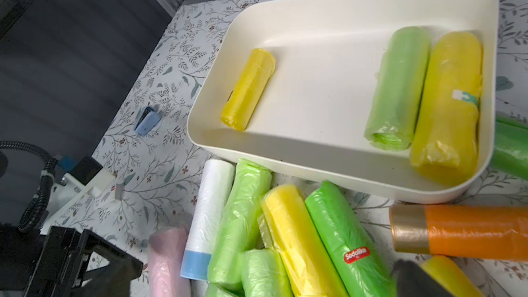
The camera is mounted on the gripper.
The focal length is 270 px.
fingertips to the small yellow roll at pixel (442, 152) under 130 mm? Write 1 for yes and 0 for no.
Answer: 0
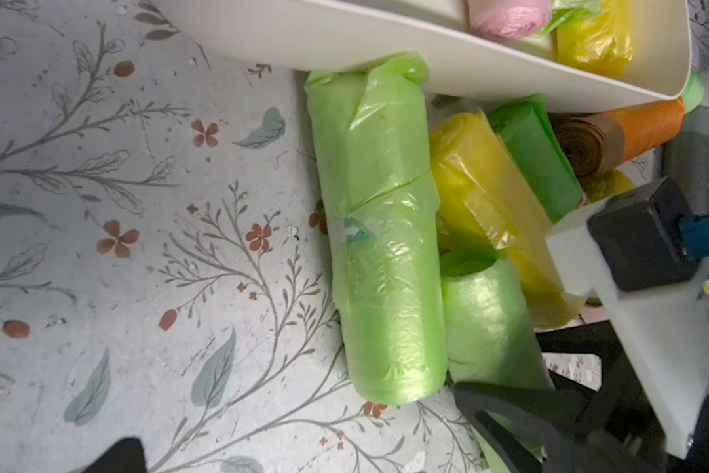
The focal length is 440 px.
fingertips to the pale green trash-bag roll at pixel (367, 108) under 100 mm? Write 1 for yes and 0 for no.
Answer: 0
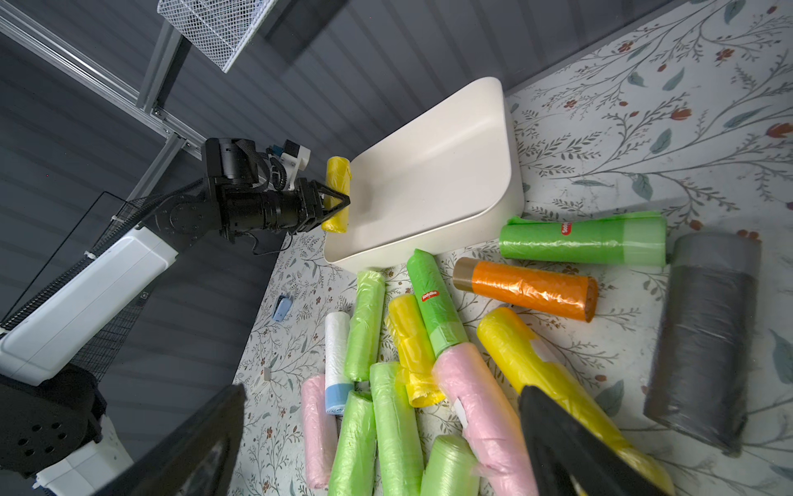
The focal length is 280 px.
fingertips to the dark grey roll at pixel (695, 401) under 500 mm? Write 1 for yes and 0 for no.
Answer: 1
